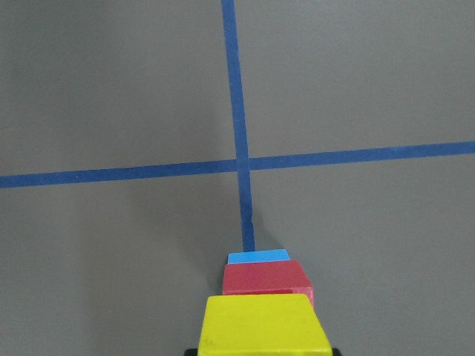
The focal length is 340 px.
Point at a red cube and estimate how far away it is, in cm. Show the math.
Pixel: (267, 277)
Edges: (224, 273), (312, 284)
Size in pixels = sqrt((312 - 224)^2 + (284 - 273)^2) = 89 px
Actual size ≈ 5.8 cm
Depth = focal length * actual size / size in pixels = 340 * 5.8 / 89 = 22.2 cm
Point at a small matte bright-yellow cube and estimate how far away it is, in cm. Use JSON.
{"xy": [266, 327], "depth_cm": 14.9}
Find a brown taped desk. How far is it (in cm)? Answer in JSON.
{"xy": [111, 89], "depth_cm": 27.7}
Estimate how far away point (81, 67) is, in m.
0.28
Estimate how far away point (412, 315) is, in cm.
29.2
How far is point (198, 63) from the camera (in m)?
0.28
